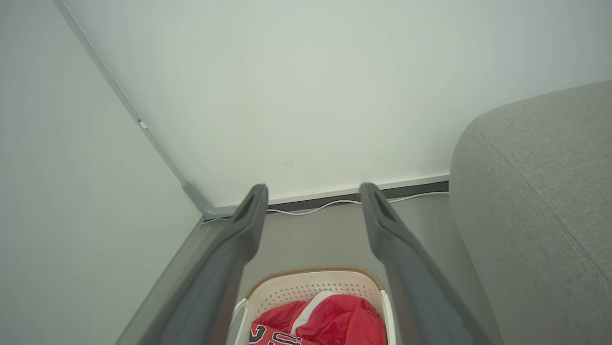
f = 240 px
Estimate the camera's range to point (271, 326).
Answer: 46.9 centimeters
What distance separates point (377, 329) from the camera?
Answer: 39.5 centimeters
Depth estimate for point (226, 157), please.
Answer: 77.0 centimeters
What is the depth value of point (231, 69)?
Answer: 60.6 centimeters
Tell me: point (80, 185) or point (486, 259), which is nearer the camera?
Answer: Point (486, 259)
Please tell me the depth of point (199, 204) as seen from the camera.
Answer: 86.5 centimeters
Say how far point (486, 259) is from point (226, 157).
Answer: 69.9 centimeters
